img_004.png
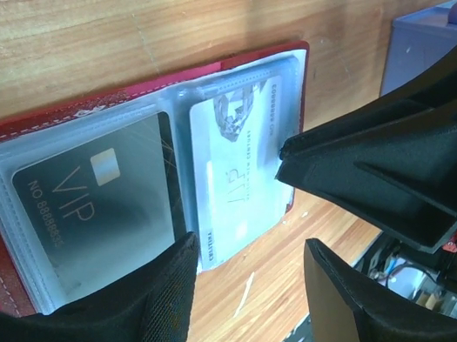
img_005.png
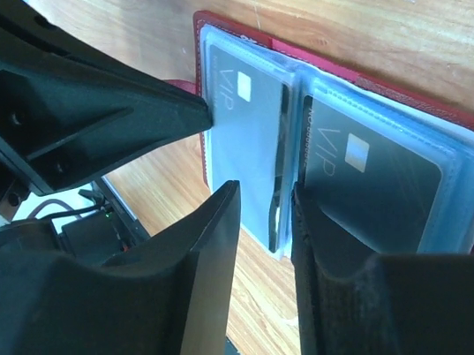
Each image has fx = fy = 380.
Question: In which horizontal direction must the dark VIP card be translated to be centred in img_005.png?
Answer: left

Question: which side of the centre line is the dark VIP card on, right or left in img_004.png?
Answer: left

